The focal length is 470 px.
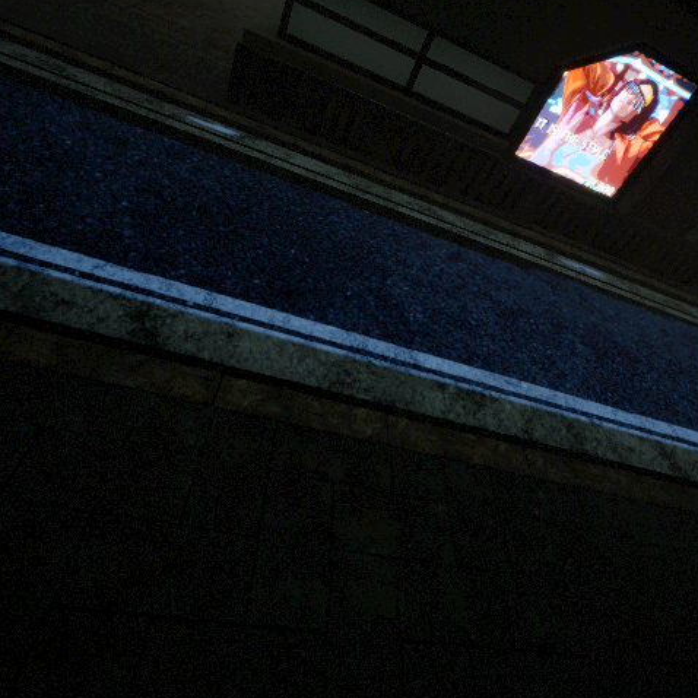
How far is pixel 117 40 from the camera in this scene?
22.1ft

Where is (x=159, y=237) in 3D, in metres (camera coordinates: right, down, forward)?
(-1.64, -0.99, 4.15)

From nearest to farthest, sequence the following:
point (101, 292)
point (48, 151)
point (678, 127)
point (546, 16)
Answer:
point (101, 292)
point (48, 151)
point (546, 16)
point (678, 127)

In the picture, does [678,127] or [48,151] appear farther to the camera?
[678,127]

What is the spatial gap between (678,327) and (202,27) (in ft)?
33.3

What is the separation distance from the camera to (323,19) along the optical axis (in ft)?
20.4

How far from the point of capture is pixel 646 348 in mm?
6175

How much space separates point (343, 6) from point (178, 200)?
391 cm

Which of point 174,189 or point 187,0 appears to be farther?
point 187,0

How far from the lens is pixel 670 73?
6150 millimetres

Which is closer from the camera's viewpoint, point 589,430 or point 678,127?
point 589,430

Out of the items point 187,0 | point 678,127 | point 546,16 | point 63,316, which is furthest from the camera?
point 187,0

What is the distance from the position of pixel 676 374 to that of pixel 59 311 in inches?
271

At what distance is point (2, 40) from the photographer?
5.64 meters

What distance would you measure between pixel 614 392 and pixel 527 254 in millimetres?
2695

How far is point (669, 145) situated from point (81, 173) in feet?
26.2

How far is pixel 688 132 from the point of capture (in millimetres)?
6570

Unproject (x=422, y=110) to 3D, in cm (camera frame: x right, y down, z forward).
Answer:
(111, -359, 666)

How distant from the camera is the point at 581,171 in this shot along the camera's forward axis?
722 cm

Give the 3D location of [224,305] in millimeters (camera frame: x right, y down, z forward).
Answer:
(-998, -363, 3848)

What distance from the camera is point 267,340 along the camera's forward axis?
376cm

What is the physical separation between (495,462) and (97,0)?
9339 mm

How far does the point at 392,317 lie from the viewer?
4.56 m
